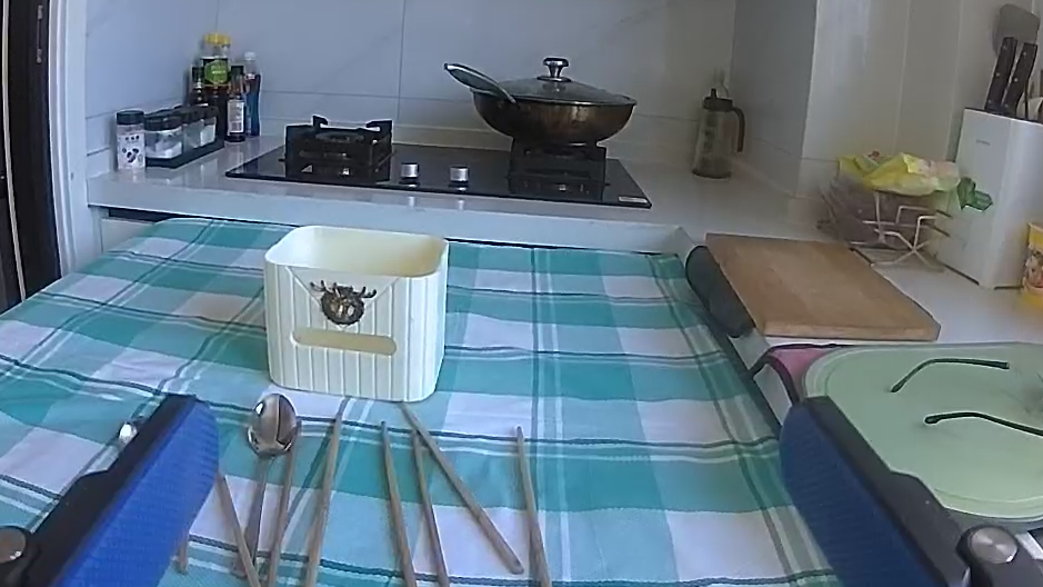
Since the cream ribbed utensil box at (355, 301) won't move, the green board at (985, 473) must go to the left in the image to meet it.
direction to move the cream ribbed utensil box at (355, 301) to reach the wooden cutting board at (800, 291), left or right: right
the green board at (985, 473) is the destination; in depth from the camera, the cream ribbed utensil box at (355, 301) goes closer
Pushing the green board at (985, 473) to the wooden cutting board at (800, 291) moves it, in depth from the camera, farther
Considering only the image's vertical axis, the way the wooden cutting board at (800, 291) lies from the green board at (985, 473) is up.
